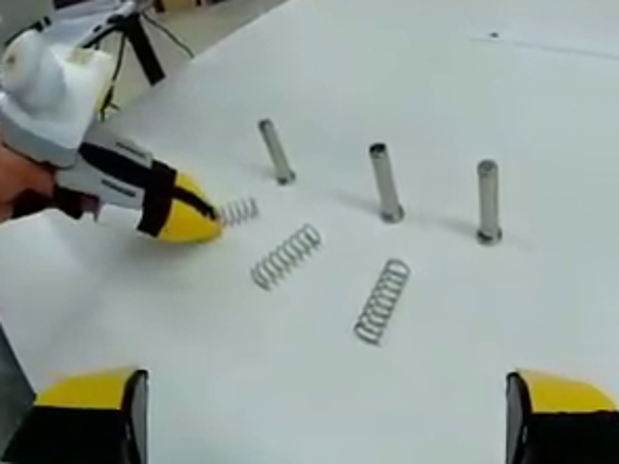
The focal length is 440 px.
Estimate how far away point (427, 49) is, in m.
0.506
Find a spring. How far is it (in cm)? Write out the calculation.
Position in the image: (304, 239)
Edge pixels: (255, 282), (316, 232)
Apparent size = √((316 - 255)² + (282 - 232)²) = 79 px
Actual size ≈ 5.5 cm
Depth = focal length · actual size / apparent size = 440 · 5.5 / 79 = 30.6 cm
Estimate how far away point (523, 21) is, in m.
0.513
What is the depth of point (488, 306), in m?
0.230
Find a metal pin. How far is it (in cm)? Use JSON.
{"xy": [392, 207], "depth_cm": 29.6}
